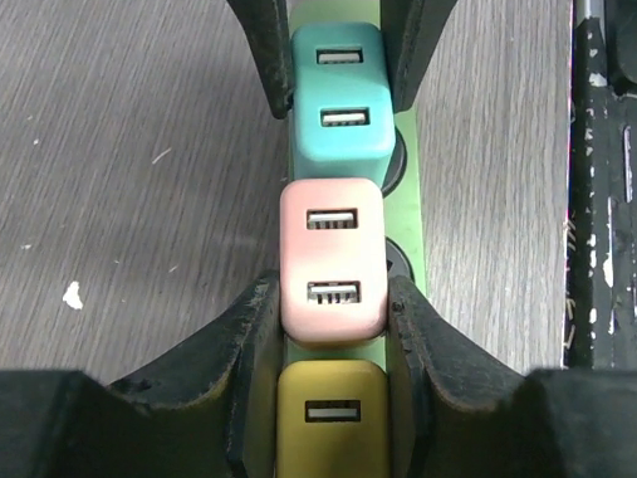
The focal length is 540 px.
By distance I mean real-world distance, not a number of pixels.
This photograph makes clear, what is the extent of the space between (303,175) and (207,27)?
14.0cm

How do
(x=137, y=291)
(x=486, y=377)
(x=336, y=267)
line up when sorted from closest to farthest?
(x=486, y=377)
(x=336, y=267)
(x=137, y=291)

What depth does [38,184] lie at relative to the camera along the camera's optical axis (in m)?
0.22

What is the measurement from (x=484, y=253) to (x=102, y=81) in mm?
178

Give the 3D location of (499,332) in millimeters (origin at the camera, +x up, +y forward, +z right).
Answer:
(-37, 214, 72)

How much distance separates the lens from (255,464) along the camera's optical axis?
8.5 centimetres

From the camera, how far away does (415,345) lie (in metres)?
0.09

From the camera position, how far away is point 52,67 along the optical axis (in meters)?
0.23

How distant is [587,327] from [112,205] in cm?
19.8

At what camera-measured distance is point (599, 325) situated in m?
0.22

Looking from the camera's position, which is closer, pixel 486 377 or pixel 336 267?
pixel 486 377

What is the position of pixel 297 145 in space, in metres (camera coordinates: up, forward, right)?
(0.024, 0.137, -0.005)

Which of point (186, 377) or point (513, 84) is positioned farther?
point (513, 84)

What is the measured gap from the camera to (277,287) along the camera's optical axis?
133mm

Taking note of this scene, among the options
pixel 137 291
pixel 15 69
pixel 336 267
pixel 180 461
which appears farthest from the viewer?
pixel 15 69

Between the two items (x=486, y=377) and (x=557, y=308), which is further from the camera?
(x=557, y=308)

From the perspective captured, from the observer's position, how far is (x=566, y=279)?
0.22 m

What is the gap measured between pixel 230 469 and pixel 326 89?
0.319 feet

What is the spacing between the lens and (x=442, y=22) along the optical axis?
0.12m

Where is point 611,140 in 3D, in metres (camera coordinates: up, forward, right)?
(0.046, 0.246, 0.137)

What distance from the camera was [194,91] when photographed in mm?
237

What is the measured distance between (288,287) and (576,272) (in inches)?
5.99

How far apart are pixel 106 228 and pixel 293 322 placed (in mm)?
120
